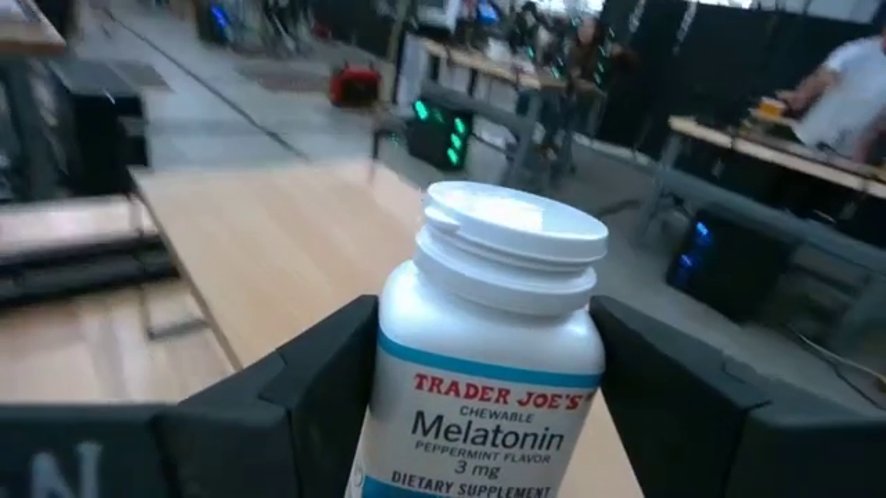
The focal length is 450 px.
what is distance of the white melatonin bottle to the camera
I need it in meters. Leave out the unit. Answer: 0.086
